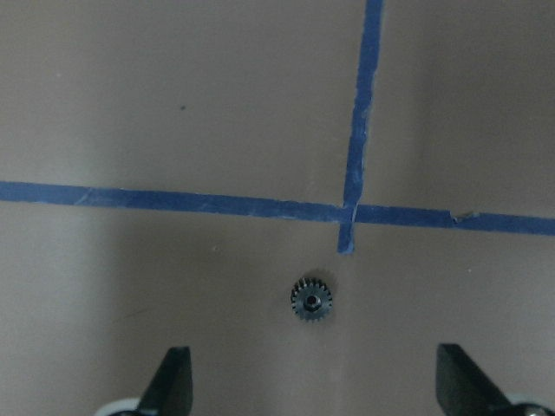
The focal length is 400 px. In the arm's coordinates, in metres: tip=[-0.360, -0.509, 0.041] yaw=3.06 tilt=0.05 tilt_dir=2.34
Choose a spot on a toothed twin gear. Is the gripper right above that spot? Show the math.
Toothed twin gear: pixel (310, 295)
Going straight down, the gripper lands at: (299, 306)
Gap right in the picture ≈ 0.006 m
Gap up in the picture ≈ 0.005 m
Picture right, in the arm's axes = (cos(yaw), sin(yaw)) = (cos(3.06), sin(3.06)) = (-0.997, 0.082)
Picture up, in the arm's axes = (-sin(yaw), cos(yaw)) = (-0.082, -0.997)
Move = gap right × picture right + gap up × picture up = 0.006 × (-0.997, 0.082) + 0.005 × (-0.082, -0.997) = (-0.006, -0.004) m
New position = tip + move = (-0.360, -0.509) + (-0.006, -0.004) = (-0.366, -0.513) m
Length of the move = √((-0.006)² + (-0.004)²) = 0.007 m
Lined up (within 0.02 m)? 0.007 < 0.02, so yes
